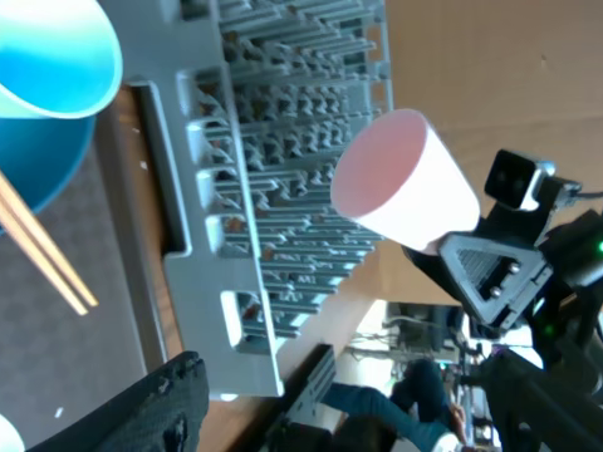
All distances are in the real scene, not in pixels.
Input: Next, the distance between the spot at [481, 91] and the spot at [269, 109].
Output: about 51.4 centimeters
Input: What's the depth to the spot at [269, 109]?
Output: about 51.9 centimeters
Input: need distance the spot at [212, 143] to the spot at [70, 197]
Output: about 11.1 centimeters
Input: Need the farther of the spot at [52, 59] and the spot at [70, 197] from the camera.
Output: the spot at [70, 197]
